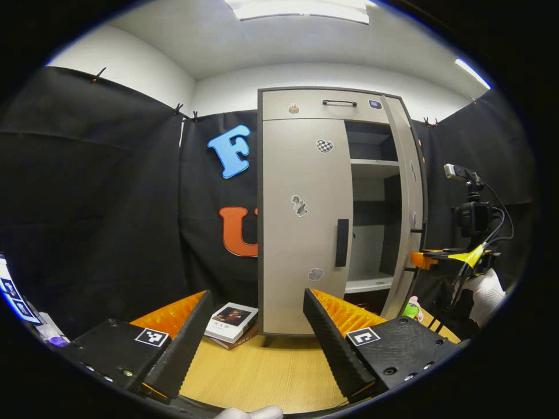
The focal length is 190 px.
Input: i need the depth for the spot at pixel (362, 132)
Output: 576 mm
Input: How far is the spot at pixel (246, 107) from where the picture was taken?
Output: 1137 mm
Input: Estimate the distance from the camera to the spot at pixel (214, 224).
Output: 978 mm
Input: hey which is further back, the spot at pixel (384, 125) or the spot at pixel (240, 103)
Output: the spot at pixel (240, 103)
